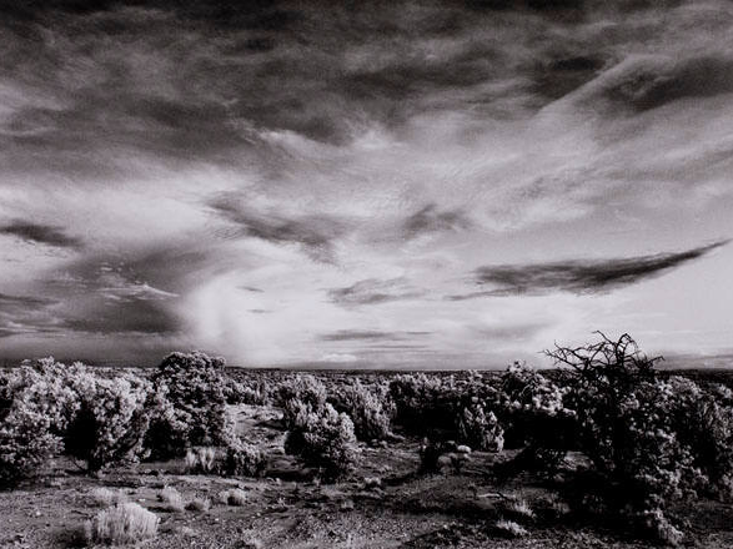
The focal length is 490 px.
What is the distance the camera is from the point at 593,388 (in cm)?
1422

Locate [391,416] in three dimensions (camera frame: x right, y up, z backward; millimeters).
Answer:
(1663, -9418, -32384)

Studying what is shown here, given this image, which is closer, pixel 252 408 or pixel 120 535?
pixel 120 535

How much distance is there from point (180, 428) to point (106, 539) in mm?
10741

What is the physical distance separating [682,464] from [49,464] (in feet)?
62.2

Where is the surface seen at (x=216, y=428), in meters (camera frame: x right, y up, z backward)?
(-7.03, -7.26, -23.01)

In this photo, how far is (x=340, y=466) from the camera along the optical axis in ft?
60.1

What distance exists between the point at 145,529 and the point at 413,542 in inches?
246

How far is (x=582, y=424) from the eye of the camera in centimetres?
1395

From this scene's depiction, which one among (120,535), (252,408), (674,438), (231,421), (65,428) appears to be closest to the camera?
(120,535)

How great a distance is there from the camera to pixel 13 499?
1373cm

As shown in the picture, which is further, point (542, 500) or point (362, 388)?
point (362, 388)

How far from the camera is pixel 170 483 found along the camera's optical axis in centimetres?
1671

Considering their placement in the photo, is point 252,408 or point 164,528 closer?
point 164,528

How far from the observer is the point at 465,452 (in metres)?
23.1

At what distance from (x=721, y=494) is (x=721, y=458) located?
47.8 inches

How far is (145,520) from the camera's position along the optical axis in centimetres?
1151

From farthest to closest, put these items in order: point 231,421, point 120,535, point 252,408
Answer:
1. point 252,408
2. point 231,421
3. point 120,535

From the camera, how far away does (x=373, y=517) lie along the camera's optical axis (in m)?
13.4

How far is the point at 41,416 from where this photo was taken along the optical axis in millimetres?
15874

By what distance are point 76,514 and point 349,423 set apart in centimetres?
930

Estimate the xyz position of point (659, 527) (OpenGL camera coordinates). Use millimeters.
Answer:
(6851, -5911, -11347)

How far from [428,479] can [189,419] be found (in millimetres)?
11331
